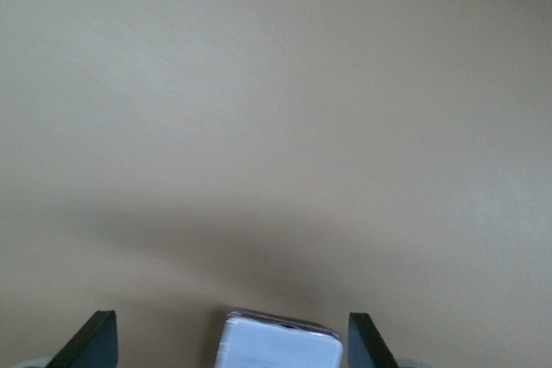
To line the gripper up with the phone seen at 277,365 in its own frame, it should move 0.021 m to the right and 0.059 m down.
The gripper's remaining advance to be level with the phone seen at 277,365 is 0.065 m.
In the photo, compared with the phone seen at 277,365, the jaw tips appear higher.
